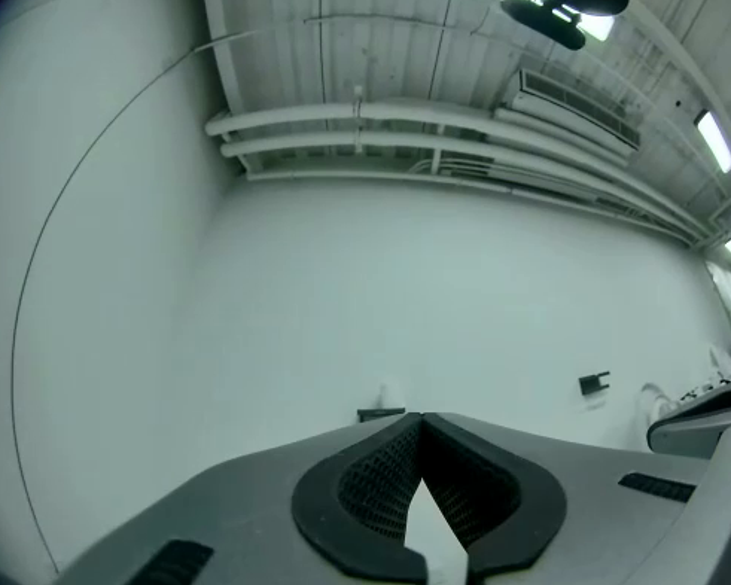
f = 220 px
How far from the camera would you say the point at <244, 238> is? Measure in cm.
135.4 centimeters
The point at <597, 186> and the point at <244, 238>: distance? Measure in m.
2.711 meters
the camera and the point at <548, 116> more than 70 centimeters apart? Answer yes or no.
yes
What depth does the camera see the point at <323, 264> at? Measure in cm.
123.9 centimeters
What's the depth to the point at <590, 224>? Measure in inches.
54.6 inches
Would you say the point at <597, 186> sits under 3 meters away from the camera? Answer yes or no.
yes
